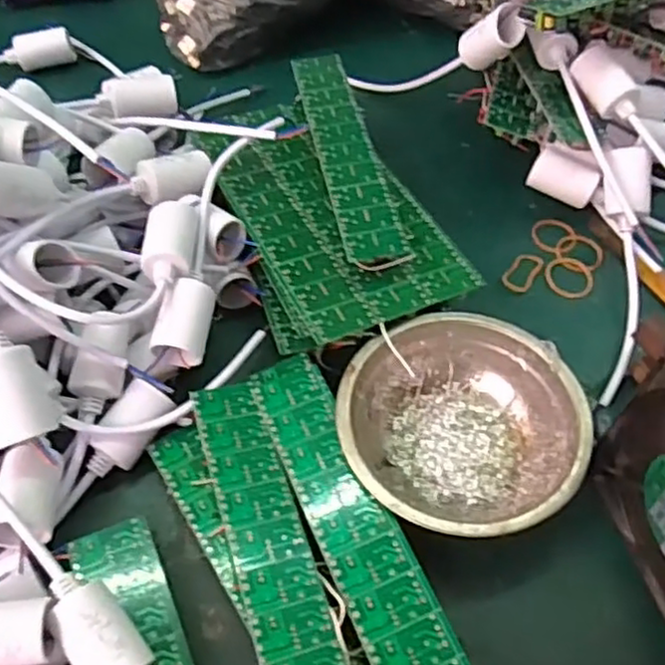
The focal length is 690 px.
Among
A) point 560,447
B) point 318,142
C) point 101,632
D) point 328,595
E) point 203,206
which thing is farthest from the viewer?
point 318,142

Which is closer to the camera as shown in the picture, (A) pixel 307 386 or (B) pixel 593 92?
(A) pixel 307 386

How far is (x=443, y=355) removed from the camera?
405mm

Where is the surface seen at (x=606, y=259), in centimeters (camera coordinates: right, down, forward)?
(18.9, -5.1, 47.6)

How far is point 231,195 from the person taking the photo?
435mm

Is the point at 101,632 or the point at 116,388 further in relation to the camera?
the point at 116,388

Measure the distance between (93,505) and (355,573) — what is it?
146mm

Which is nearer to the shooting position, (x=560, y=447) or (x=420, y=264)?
(x=560, y=447)

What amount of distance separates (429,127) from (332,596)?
394 millimetres

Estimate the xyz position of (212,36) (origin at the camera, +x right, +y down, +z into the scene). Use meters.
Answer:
(-0.099, -0.245, 0.571)

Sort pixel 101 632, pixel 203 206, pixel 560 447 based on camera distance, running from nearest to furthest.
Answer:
pixel 101 632
pixel 560 447
pixel 203 206

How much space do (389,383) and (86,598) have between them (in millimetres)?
195

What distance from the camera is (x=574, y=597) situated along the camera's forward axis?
35.1 centimetres

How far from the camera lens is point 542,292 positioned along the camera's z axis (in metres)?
0.461

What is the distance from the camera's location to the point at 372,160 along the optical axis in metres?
0.441

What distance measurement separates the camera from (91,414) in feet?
1.197

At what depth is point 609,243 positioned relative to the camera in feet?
1.606

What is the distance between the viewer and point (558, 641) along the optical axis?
34.0 cm

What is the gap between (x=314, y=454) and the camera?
1.165 feet

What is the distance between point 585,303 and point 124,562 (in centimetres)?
32.3

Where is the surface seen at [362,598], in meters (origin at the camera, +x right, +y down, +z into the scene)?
(0.014, 0.122, 0.314)

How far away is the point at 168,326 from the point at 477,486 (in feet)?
0.622

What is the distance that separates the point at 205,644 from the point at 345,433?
0.121m
